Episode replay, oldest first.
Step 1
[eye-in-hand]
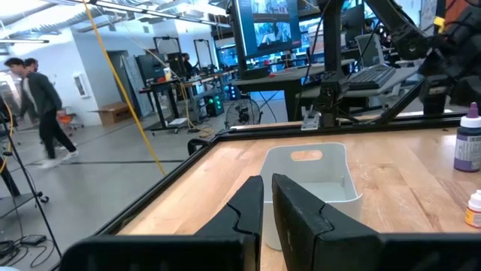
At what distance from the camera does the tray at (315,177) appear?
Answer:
0.46 meters
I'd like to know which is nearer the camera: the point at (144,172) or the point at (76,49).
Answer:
the point at (144,172)
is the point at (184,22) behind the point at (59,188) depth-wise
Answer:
yes
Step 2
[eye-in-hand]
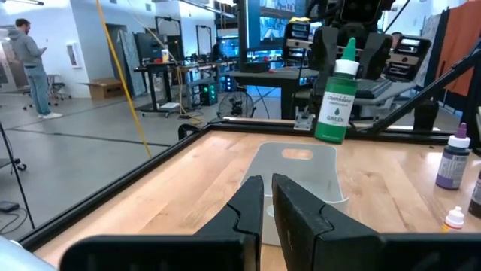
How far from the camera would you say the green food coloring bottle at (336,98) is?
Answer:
0.28 meters
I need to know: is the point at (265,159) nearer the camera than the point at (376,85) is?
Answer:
yes
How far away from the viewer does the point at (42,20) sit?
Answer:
5.32 meters
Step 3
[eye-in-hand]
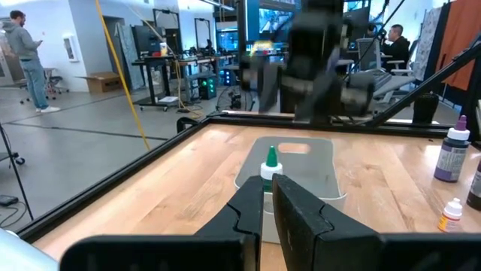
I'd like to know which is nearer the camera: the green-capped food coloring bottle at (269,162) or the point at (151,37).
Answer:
the green-capped food coloring bottle at (269,162)
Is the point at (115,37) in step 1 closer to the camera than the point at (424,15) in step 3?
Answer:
no
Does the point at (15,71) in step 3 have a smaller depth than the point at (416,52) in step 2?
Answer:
no
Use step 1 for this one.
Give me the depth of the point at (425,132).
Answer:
0.62 meters
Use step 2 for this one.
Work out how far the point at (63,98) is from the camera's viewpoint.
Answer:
6.05 meters
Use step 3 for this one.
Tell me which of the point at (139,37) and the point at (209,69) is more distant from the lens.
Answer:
the point at (209,69)
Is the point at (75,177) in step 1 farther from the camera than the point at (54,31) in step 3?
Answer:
no
